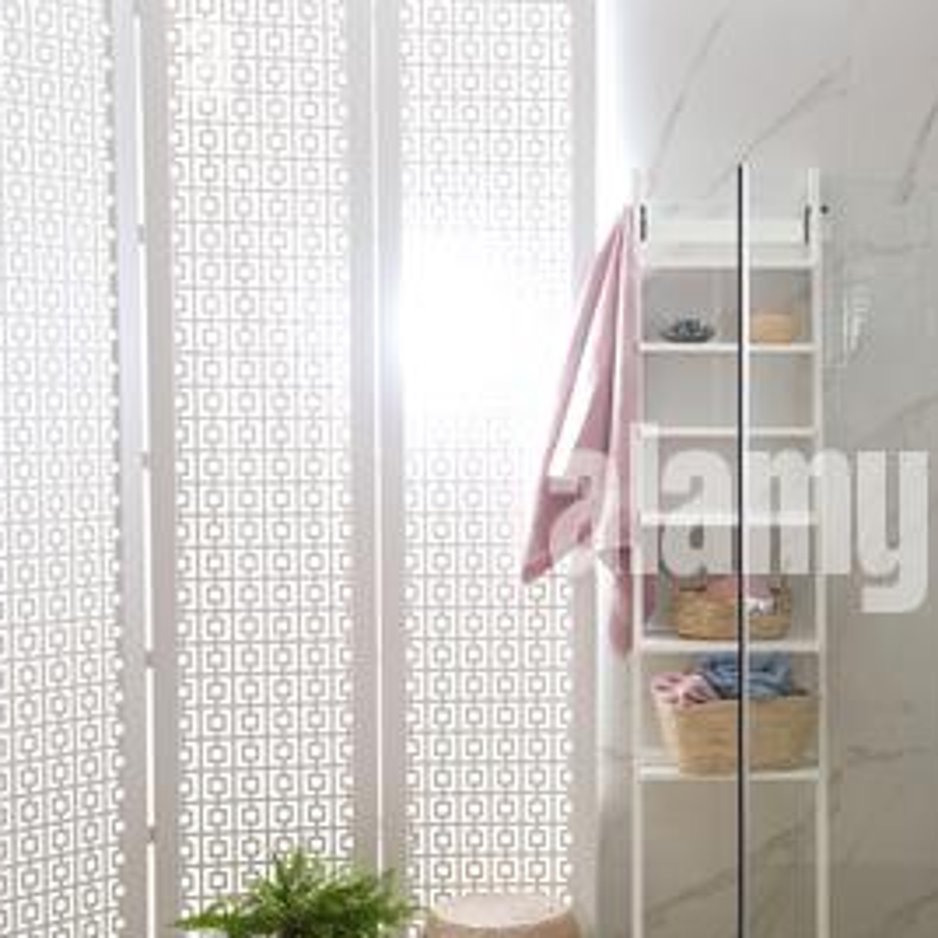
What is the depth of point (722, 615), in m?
4.070
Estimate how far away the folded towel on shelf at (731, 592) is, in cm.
386.1
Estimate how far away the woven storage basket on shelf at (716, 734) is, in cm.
408.2
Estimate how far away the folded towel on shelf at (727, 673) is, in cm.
389.1
